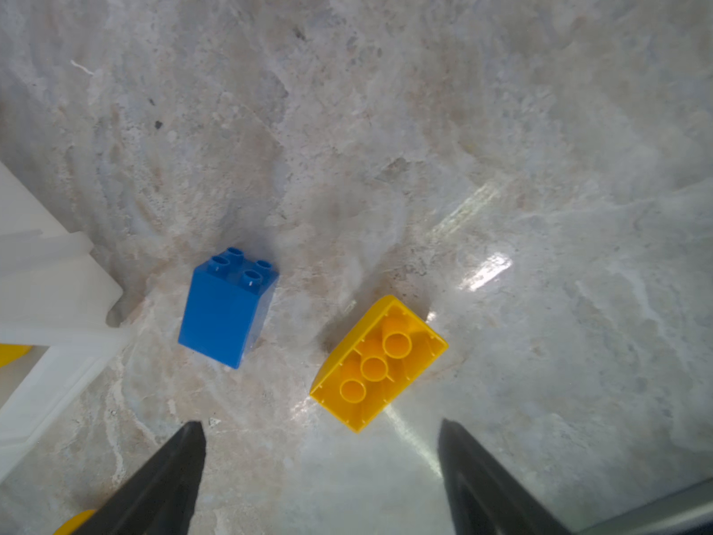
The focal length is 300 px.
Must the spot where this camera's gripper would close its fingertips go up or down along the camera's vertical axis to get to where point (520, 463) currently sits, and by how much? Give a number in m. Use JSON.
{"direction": "down", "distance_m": 0.053}

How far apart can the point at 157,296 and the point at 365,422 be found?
0.14 metres

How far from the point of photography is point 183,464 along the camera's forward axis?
7.7 centimetres

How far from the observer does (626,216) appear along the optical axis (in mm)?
141

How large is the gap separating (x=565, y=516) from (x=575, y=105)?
0.676ft

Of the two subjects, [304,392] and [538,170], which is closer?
[538,170]

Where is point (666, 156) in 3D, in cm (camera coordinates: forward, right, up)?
(13.4, 12.4, 4.2)

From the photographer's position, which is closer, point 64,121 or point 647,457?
point 64,121

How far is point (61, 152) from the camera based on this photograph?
0.479ft

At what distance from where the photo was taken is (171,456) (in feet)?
0.24

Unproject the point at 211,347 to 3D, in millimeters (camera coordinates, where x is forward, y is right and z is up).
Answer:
(135, -69, -35)

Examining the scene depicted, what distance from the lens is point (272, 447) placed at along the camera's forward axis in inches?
7.48

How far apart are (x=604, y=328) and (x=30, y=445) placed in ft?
1.06

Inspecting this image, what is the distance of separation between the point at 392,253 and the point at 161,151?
0.415 feet

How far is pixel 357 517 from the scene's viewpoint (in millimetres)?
199

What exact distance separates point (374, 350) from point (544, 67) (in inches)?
5.13

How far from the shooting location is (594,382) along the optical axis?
0.16 meters

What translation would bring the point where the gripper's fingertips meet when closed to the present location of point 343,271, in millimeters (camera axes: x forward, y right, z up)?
(61, 1, 49)

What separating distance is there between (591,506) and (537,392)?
0.253ft

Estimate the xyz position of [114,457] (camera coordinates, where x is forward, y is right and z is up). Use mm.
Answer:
(203, -178, -130)

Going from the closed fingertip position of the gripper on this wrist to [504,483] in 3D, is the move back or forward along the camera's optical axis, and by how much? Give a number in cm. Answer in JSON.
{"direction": "back", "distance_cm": 2.5}

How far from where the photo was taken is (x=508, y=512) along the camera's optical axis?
6.4 centimetres

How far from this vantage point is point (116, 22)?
129 millimetres

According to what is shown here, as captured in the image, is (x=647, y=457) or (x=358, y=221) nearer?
(x=358, y=221)

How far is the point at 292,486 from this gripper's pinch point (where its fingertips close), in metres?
0.14
